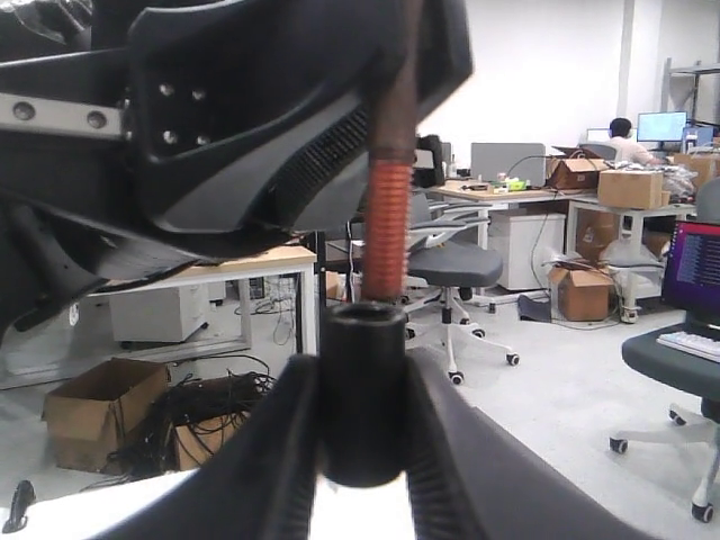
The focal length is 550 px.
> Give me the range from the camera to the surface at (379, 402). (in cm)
10 cm
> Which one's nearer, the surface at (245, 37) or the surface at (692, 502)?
the surface at (245, 37)
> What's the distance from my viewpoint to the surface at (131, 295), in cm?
276 cm
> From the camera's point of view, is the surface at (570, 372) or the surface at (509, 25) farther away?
the surface at (509, 25)
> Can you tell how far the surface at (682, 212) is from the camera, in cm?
288 cm
